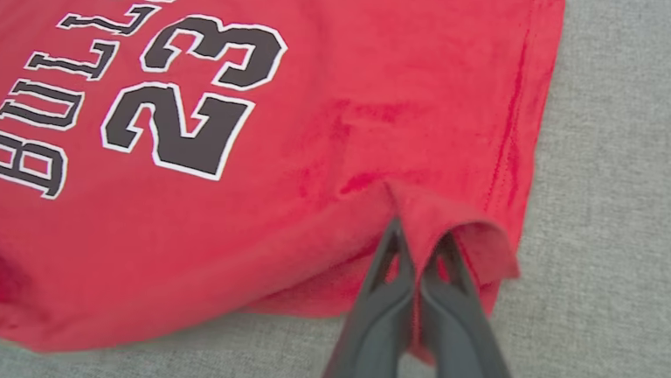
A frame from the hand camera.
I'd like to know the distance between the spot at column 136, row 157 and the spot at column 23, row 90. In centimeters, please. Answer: 10.2 centimetres
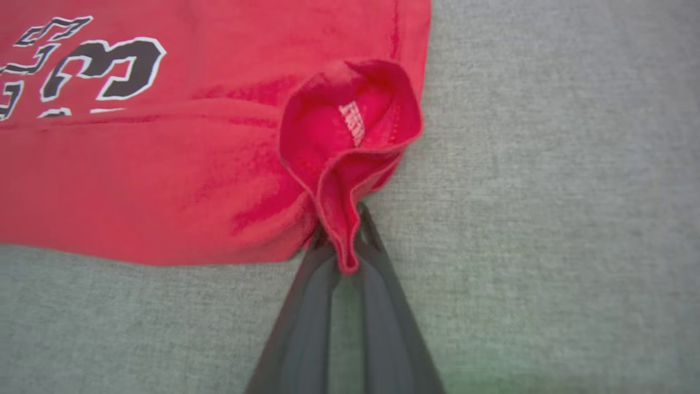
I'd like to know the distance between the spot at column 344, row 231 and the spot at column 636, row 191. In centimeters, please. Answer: 10.4 centimetres
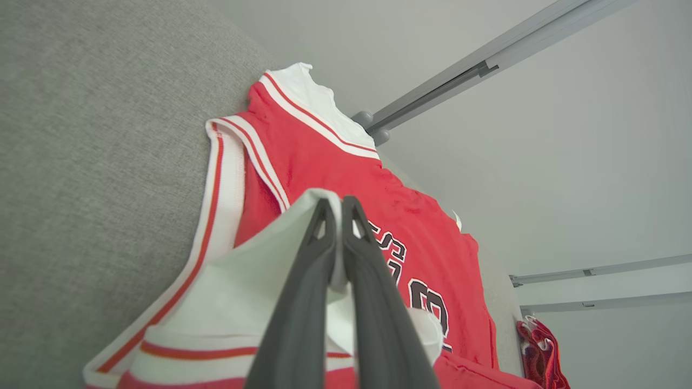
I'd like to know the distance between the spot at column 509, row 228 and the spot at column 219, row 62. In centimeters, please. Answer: 101.6 centimetres
